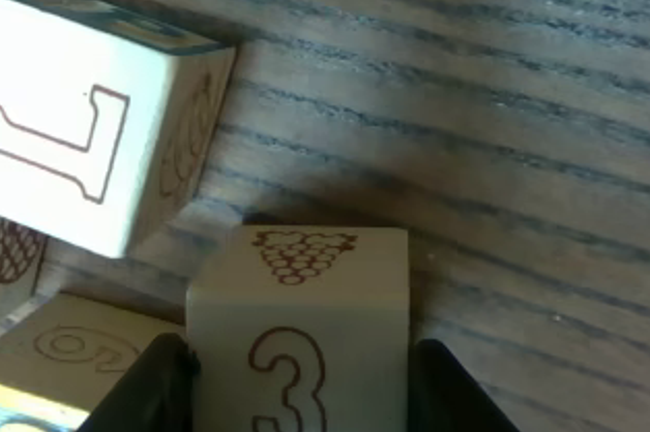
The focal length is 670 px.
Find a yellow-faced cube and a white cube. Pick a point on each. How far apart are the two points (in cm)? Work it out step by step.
Yellow-faced cube: pixel (32, 385), depth ≈ 10.1 cm
White cube: pixel (299, 294), depth ≈ 9.0 cm
Difference in the image plane ≈ 4.4 cm
Depth difference = 10.1 − 9.0 = 1.1 cm
Total distance = √(difference in the image plane² + depth difference²) = √(4.4² + 1.1²) = 4.5 cm
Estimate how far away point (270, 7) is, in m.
0.115
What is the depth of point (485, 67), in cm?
11.0
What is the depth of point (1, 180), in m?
0.094
